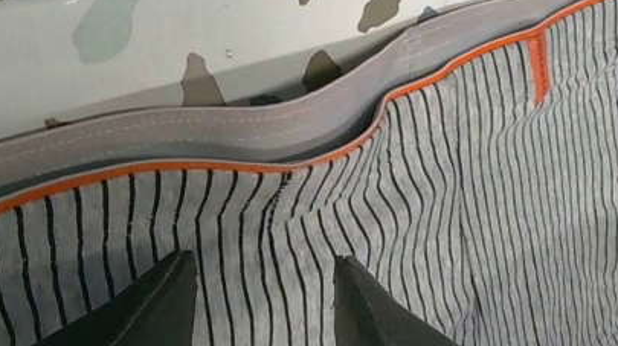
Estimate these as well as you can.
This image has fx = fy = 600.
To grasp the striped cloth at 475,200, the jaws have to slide right.
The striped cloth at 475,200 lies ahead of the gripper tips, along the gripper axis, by 64 mm.
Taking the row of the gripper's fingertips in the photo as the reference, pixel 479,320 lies below it.
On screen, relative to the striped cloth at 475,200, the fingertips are lower.
